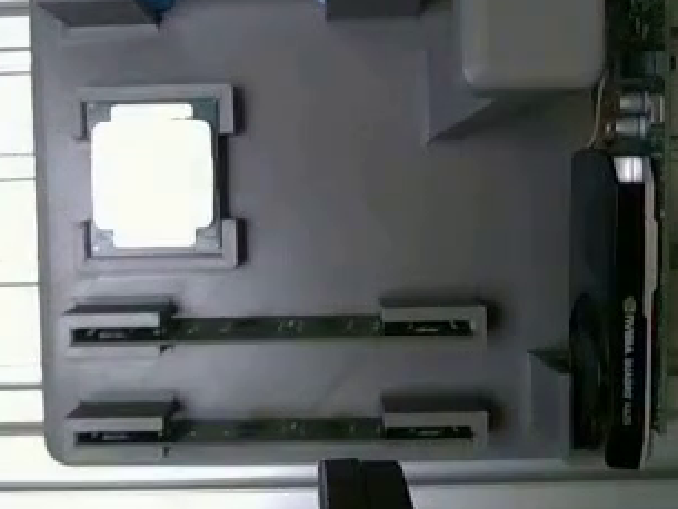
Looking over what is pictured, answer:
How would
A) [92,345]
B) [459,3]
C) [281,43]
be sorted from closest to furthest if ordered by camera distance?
[459,3] → [92,345] → [281,43]

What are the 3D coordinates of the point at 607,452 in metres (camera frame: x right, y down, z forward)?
(0.077, 0.057, 0.256)

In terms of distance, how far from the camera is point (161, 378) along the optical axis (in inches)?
12.54

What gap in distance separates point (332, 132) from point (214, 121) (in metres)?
0.043

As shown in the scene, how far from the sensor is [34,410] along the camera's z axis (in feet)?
1.071

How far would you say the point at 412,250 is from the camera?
317mm

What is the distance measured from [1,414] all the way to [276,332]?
0.366 feet

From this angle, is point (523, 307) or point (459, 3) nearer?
point (459, 3)

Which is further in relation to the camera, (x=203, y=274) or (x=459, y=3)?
(x=203, y=274)

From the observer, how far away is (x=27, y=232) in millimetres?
321

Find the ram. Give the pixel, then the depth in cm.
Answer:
(276,323), 31.7 cm

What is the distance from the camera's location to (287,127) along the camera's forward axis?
31.4 cm

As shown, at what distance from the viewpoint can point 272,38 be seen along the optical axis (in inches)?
12.31

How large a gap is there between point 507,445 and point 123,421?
138 millimetres

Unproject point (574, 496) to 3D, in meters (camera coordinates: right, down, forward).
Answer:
(0.088, 0.091, 0.333)

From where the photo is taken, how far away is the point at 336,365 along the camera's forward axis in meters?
0.319

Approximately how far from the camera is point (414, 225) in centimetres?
31.7

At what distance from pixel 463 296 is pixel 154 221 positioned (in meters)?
0.113

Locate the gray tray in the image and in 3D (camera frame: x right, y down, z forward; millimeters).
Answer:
(343, 210), at (1, -16, 316)
